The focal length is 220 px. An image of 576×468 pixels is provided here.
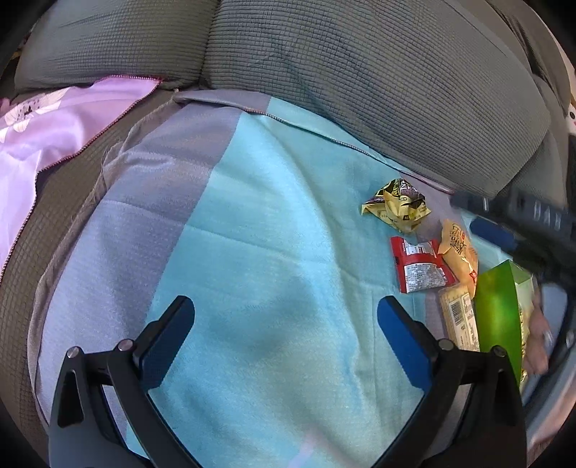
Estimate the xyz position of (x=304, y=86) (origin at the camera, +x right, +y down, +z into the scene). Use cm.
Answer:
(2.1, -19.6, 24.2)

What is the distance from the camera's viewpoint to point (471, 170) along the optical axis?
285mm

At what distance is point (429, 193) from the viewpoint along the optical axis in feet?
1.004

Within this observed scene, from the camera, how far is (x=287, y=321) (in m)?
0.149

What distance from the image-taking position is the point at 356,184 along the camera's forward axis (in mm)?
248

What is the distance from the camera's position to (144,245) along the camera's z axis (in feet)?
0.469

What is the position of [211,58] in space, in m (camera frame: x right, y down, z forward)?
(-0.111, -0.255, 0.229)

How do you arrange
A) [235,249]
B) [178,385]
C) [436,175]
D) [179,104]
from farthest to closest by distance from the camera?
[436,175] > [179,104] > [235,249] > [178,385]

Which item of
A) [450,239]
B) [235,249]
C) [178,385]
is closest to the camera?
[178,385]

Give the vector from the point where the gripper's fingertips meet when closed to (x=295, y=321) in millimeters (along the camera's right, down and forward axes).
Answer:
(6, 27, 20)

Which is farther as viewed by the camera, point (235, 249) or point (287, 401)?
point (235, 249)

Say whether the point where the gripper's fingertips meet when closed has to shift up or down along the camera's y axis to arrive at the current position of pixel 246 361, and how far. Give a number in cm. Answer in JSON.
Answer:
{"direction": "down", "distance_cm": 4.8}

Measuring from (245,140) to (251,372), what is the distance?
219 mm

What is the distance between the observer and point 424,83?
0.655 ft

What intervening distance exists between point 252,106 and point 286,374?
0.295 m

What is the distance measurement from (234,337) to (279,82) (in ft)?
0.973

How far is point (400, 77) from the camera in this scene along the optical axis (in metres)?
0.203

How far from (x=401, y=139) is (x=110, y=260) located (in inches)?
14.70

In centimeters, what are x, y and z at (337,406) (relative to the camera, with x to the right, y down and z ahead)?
(3.7, 12.6, 12.5)

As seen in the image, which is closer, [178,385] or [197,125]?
[178,385]

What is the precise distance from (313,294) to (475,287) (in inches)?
8.64

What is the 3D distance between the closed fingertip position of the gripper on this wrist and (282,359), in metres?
0.050

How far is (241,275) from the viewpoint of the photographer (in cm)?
15.6

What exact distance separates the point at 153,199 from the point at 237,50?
0.753 ft

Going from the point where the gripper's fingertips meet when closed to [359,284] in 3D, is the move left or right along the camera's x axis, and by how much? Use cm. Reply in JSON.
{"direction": "right", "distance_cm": 6.2}

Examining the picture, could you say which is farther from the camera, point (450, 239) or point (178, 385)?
point (450, 239)

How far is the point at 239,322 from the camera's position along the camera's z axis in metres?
0.140
